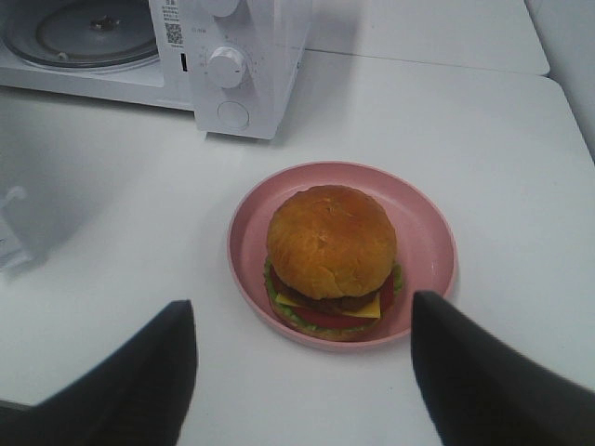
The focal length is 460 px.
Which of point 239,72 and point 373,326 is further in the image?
point 239,72

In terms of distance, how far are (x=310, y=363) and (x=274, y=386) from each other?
0.109 feet

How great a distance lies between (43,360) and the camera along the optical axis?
1.202 ft

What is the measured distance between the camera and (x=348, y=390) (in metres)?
0.357

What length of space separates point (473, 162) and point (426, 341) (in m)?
0.475

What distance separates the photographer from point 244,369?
36.5cm

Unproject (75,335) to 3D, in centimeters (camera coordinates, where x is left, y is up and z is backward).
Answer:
(18.0, -10.6, -38.1)

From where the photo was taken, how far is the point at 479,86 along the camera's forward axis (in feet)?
2.144

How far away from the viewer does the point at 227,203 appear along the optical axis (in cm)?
48.6

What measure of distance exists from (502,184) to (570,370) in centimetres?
21.3

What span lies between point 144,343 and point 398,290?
32.8cm

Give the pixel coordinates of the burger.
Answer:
(330,255)

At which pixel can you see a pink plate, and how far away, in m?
[423,233], 0.452 m

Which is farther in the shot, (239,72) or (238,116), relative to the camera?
(238,116)

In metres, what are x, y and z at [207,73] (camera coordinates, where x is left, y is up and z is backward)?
(0.090, 0.131, -0.465)

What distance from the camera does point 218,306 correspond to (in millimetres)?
402

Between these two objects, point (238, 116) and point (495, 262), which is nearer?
point (495, 262)

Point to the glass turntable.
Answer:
(88, 32)

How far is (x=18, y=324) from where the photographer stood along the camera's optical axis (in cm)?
38.6

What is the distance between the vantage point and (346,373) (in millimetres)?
366
